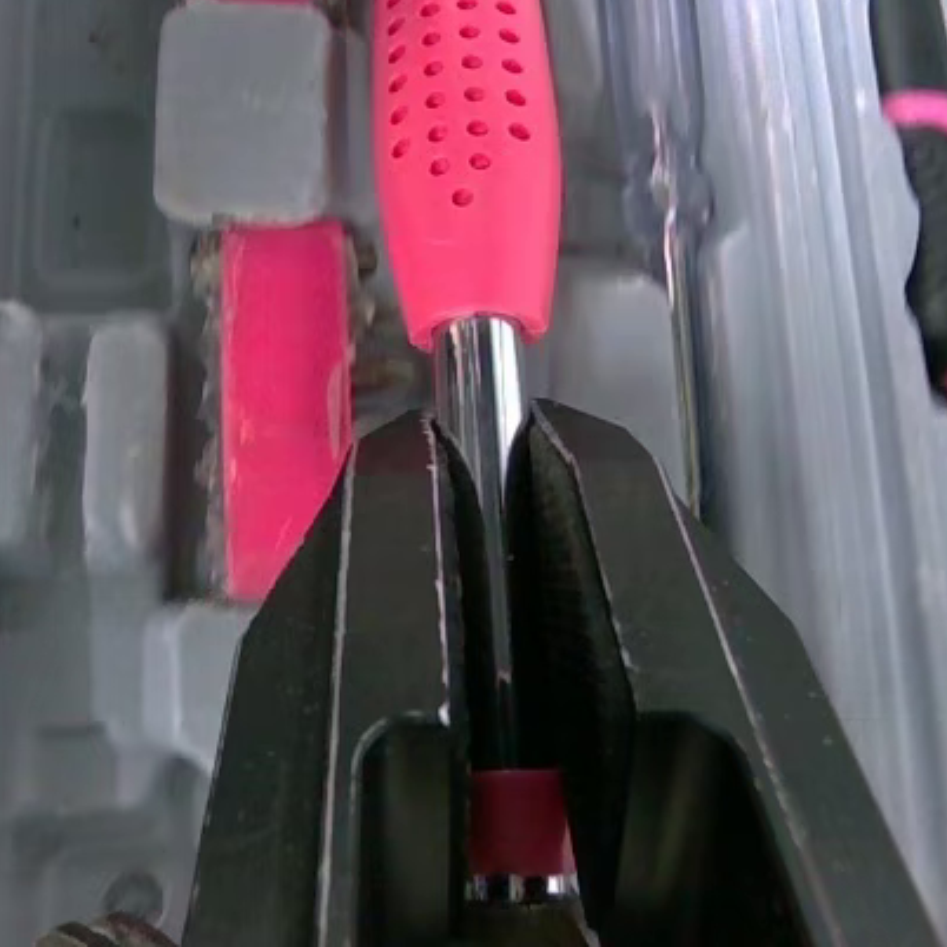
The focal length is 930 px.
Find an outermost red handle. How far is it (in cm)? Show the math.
Pixel: (465, 97)
Endpoints: (373, 83), (549, 77)
Span in the image = √((549 − 373)² + (83 − 77)²) = 176 px
Real span ≈ 2.2 cm
Depth = focal length × real span / span in the image = 930 × 2.2 / 176 = 11.6 cm
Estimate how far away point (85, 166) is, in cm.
12.4
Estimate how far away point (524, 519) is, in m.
0.086
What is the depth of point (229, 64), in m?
0.119
